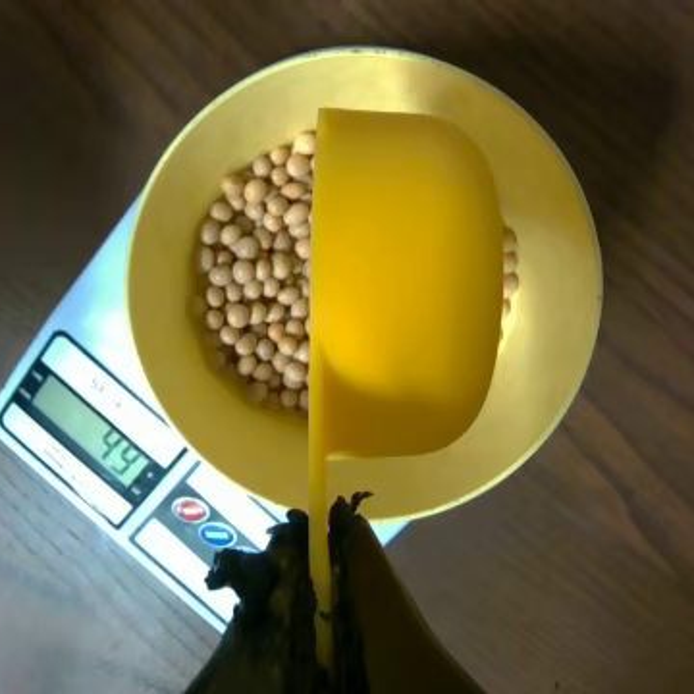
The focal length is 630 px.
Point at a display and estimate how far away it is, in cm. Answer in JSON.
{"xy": [87, 430], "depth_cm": 24.7}
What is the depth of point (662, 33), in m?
0.208
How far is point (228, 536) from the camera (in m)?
0.244
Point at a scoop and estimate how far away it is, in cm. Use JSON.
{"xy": [405, 193], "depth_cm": 10.0}
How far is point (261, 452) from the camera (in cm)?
18.1
